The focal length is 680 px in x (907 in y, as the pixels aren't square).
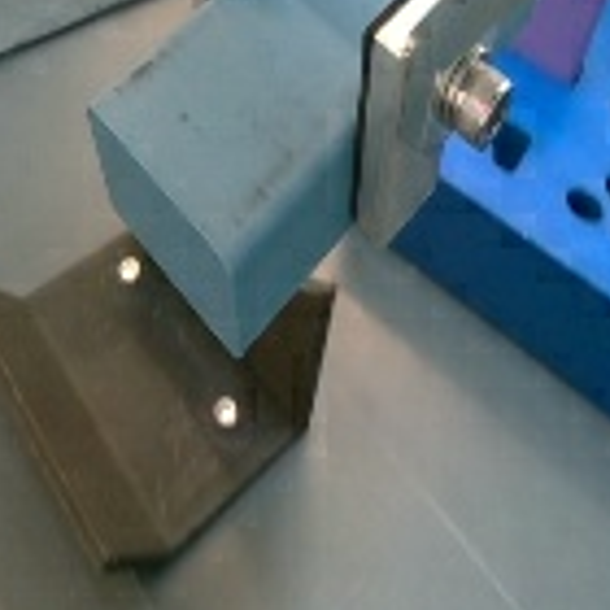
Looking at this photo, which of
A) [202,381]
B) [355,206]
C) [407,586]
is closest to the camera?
[355,206]

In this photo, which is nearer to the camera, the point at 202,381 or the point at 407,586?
the point at 407,586

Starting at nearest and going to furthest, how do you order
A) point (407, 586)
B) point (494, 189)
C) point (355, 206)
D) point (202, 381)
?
point (355, 206) → point (407, 586) → point (202, 381) → point (494, 189)

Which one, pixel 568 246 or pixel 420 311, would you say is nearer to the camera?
pixel 568 246

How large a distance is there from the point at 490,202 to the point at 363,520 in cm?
12.9

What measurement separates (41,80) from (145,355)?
175 millimetres

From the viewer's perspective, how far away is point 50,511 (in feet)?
0.905

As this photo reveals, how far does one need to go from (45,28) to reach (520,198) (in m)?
0.298

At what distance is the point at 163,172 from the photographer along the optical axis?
12.0cm

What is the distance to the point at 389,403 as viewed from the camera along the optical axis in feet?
1.073

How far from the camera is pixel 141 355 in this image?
310 millimetres

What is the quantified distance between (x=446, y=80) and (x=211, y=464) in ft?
0.657

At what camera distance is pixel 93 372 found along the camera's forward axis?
302 mm

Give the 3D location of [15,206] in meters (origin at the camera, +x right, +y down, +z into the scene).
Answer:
(-0.153, -0.039, 0.352)

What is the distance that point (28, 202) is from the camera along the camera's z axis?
354 millimetres

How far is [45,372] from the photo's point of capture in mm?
285

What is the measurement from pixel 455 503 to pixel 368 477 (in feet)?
0.128

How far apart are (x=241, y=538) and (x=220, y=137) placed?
186mm

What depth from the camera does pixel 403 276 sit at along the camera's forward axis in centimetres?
36.8

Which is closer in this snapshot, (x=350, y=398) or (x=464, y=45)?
(x=464, y=45)

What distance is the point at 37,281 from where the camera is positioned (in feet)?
1.085

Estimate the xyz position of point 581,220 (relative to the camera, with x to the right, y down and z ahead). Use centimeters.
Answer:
(14.2, -3.3, 35.3)

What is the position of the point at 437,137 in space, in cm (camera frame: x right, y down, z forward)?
(2.5, -2.4, 12.9)
